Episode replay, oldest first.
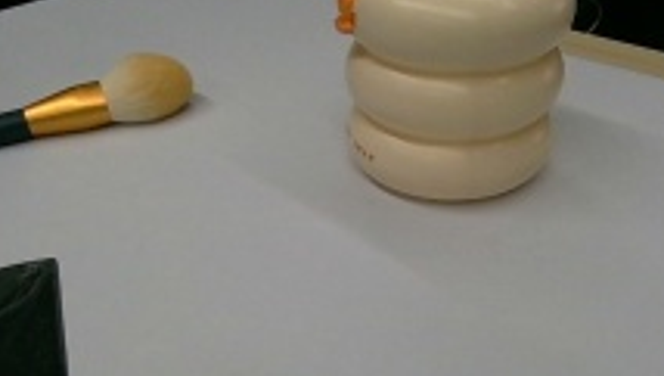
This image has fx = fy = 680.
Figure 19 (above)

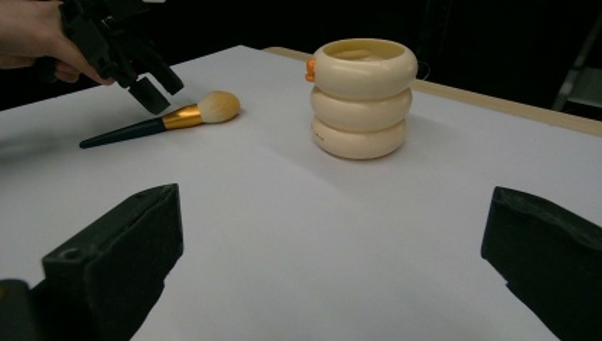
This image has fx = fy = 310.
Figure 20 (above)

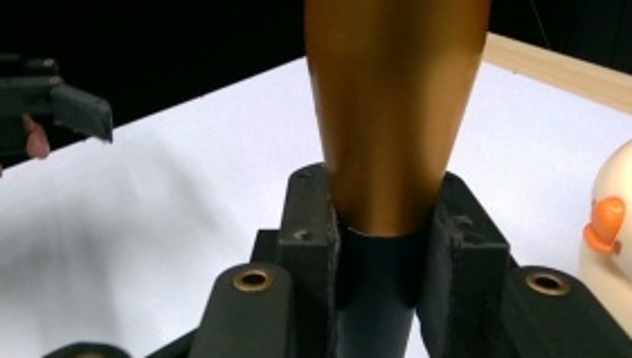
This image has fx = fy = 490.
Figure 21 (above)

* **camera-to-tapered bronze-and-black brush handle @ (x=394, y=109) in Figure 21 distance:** 66 mm
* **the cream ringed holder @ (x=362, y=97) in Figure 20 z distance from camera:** 272 mm
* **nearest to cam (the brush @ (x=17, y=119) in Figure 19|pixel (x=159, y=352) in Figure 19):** pixel (x=159, y=352) in Figure 19
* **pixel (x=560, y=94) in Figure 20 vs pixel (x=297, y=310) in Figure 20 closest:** pixel (x=297, y=310) in Figure 20
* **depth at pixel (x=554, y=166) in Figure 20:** 289 mm
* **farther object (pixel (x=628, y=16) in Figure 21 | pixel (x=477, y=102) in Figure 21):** pixel (x=628, y=16) in Figure 21
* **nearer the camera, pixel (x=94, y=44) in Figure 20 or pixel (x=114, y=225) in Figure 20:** pixel (x=114, y=225) in Figure 20
